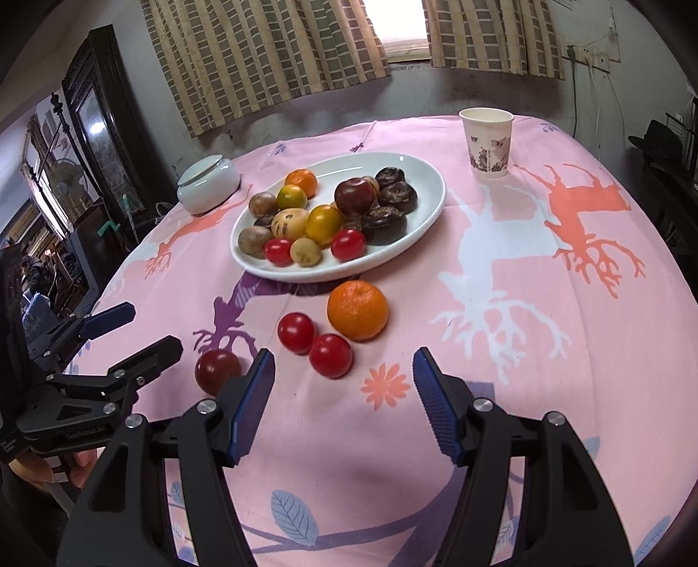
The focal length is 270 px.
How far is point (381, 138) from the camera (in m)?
0.444
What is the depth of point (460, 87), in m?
0.694
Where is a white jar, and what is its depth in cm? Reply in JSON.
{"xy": [212, 180], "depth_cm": 43.4}
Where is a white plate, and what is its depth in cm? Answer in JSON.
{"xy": [420, 174], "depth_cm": 30.0}
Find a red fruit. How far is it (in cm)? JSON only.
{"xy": [330, 353], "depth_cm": 17.1}
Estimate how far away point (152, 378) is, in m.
0.115
